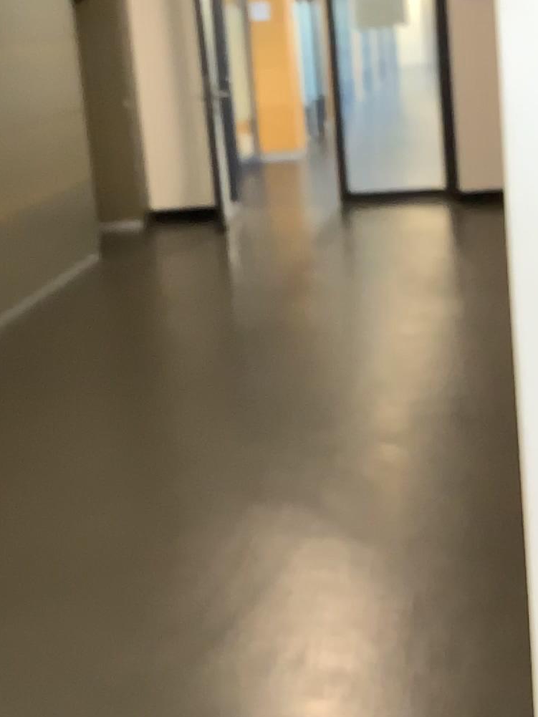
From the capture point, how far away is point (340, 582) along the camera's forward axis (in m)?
3.32

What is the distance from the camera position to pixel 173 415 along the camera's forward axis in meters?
4.73

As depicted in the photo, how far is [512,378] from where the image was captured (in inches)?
76.4

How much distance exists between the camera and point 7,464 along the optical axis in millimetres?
4391

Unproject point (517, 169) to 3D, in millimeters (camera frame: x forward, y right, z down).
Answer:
(1810, 385, -294)

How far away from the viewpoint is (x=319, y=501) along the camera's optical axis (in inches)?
151

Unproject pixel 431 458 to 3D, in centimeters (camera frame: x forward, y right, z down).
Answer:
(410, 55, 34)

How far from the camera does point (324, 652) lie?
2986mm

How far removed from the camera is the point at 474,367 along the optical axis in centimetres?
495

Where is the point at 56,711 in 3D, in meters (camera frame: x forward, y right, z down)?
(2.82, -0.50, 0.82)

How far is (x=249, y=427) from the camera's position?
4.53 metres

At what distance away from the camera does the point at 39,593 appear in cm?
338
